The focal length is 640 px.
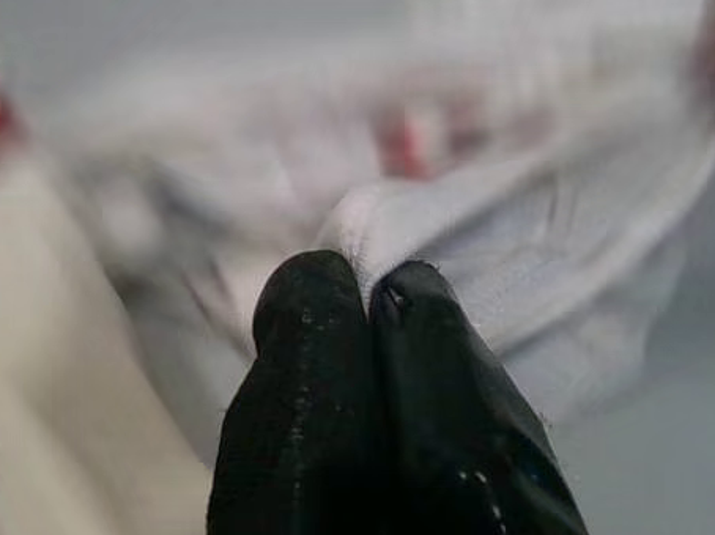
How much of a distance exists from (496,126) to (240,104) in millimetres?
101

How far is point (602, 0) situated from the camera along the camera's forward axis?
0.257 meters

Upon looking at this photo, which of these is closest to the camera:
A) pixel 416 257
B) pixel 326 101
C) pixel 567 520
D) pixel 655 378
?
pixel 567 520

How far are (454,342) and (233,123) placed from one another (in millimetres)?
198

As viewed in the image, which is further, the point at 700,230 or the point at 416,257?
the point at 700,230

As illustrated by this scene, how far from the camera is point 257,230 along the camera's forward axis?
0.224 m

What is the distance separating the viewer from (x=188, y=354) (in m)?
0.221

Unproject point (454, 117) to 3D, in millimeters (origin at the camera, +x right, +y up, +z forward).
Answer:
(35, 55, 233)

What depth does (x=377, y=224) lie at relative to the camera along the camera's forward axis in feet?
0.312

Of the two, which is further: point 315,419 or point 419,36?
point 419,36

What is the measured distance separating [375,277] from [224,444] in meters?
0.034

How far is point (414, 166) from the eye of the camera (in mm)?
219

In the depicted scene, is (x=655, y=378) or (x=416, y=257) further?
(x=655, y=378)

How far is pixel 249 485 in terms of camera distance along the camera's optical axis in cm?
5.8

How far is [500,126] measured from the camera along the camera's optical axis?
219mm

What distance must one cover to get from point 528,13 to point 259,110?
0.121m

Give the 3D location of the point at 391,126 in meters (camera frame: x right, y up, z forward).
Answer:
(0.012, 0.052, 0.233)

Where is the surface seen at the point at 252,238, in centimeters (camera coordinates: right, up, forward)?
(-3.7, 1.0, 22.5)

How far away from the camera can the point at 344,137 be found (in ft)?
0.766

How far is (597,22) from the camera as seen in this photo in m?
0.250

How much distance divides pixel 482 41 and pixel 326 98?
73 millimetres

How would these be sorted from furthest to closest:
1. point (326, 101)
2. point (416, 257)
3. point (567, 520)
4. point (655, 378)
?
point (326, 101) > point (655, 378) > point (416, 257) > point (567, 520)

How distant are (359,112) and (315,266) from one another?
0.166 m
